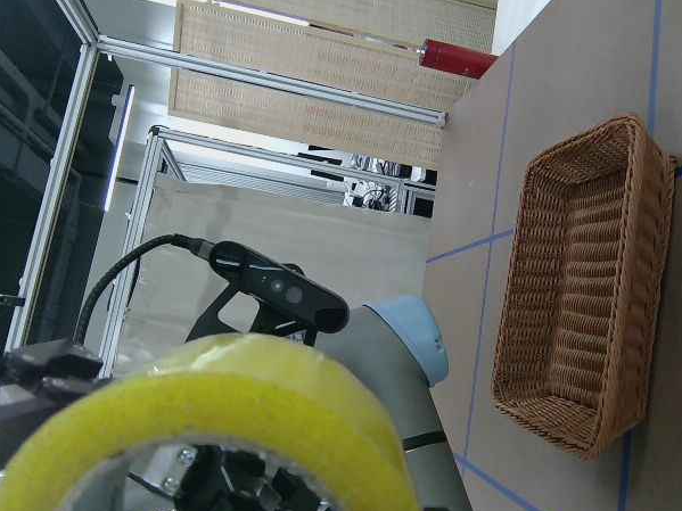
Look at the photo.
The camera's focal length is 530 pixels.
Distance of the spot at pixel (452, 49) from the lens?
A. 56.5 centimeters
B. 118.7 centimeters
B.
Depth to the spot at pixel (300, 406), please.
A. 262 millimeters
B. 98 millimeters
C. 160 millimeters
B.
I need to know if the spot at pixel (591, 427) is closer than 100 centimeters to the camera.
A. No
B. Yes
B.
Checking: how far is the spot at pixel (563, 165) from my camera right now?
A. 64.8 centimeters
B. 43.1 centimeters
A.
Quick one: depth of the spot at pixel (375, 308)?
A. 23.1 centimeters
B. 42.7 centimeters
B.
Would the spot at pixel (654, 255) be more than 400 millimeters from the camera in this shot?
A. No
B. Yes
B.
